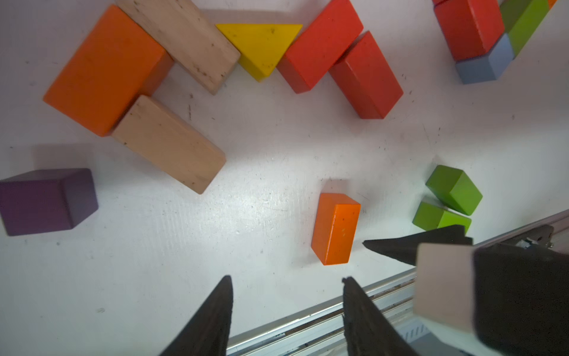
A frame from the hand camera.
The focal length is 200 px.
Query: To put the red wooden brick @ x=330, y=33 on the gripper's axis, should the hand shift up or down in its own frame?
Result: up
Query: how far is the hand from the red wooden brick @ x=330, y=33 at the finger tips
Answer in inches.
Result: 6
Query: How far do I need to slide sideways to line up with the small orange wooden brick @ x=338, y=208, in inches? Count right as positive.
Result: 2
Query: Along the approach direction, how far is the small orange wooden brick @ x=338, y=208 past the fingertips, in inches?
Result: 3
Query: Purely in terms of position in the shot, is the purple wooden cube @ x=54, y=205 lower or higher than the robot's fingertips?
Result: higher
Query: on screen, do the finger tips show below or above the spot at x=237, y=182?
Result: below
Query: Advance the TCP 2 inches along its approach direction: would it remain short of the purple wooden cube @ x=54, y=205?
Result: no
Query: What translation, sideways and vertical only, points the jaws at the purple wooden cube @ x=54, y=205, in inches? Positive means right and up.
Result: (-5, 1)
